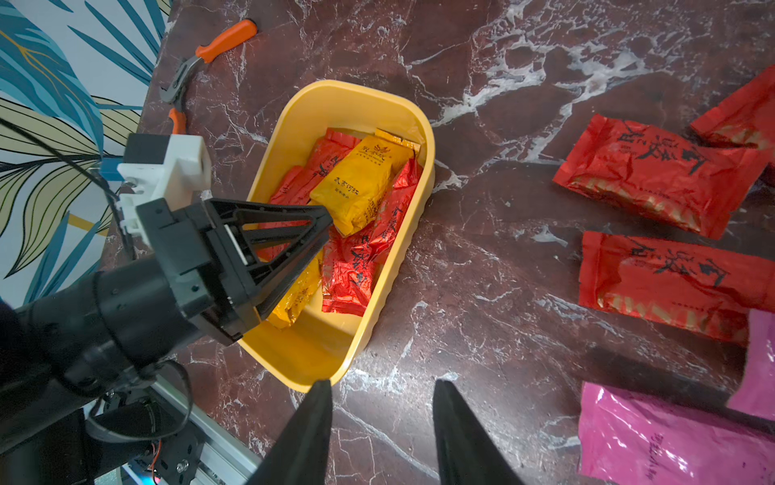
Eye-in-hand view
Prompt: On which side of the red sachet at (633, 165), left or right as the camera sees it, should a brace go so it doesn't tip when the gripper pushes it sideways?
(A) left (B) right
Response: B

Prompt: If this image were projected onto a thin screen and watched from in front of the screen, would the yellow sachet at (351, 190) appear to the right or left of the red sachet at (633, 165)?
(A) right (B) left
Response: B

